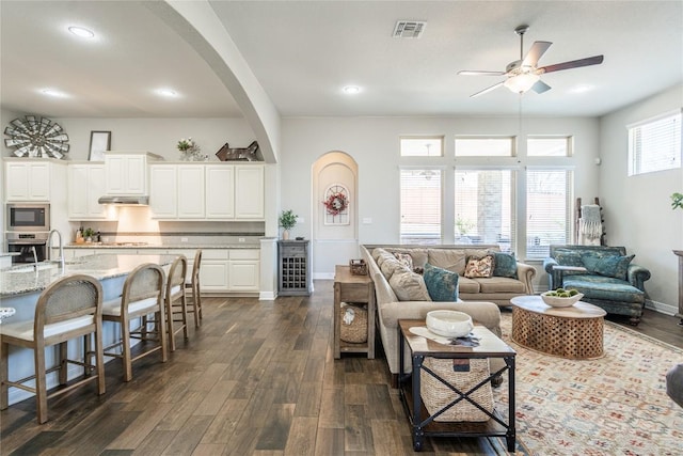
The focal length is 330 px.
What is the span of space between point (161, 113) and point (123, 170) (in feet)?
3.97

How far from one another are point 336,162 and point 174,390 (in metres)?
6.08

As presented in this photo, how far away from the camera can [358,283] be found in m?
3.26

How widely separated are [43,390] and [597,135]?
27.4 feet

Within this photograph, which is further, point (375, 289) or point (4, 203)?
point (4, 203)

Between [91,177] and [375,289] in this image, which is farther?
[91,177]

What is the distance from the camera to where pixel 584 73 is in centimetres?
432

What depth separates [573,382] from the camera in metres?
2.78

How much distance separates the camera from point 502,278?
507cm

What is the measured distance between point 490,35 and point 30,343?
4702 millimetres

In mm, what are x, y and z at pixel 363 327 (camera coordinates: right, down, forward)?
(219, 994, 3305)

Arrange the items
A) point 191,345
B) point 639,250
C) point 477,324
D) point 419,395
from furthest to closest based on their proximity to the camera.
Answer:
point 639,250
point 191,345
point 477,324
point 419,395

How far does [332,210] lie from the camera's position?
7.86 meters

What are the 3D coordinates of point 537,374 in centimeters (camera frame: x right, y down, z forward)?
(174, 130, 293)

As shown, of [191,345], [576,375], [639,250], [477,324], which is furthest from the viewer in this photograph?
[639,250]

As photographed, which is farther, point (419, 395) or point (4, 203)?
point (4, 203)

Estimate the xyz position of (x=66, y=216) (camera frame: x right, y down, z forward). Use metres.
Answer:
(-4.89, -0.21, 5.88)

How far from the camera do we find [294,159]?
627 centimetres

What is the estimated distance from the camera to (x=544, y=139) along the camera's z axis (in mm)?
6281

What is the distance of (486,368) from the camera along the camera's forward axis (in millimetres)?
2084

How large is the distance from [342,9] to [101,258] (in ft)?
12.4

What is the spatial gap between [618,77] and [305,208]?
507cm

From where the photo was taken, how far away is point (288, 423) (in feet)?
7.27
